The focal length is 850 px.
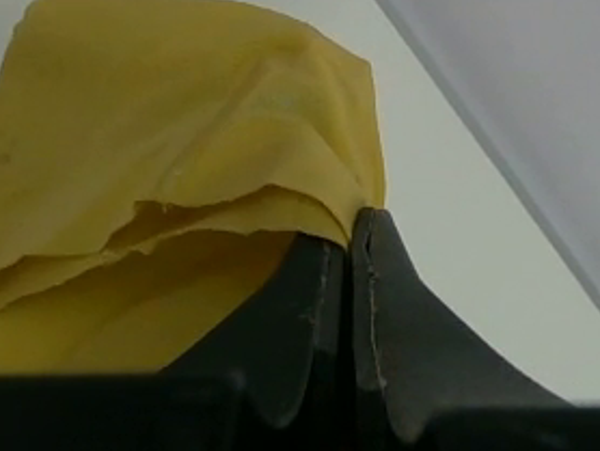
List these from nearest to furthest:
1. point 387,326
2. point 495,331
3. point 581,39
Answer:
point 387,326 < point 581,39 < point 495,331

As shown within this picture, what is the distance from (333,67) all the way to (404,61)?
1.697ft

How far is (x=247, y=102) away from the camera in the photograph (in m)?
0.157

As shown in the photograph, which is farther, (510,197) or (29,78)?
(510,197)

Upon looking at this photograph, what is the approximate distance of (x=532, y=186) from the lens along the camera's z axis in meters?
0.750

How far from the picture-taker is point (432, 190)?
2.203ft

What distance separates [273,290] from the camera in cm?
10.6

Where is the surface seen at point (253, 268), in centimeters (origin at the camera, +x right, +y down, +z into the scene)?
(-0.8, 0.7, 15.3)

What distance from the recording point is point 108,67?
0.579ft

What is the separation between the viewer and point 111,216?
6.01 inches

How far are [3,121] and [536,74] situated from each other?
55.8 cm

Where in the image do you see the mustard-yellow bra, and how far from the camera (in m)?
(162,126), 0.165 m

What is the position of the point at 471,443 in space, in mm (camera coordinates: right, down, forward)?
(7, 9, 35)

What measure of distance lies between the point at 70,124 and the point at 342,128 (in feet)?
0.189

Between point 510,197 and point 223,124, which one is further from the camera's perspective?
point 510,197

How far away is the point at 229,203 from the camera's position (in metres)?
0.144

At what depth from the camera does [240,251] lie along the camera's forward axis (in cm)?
15.4

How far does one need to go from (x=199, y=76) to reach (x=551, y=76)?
0.546 m
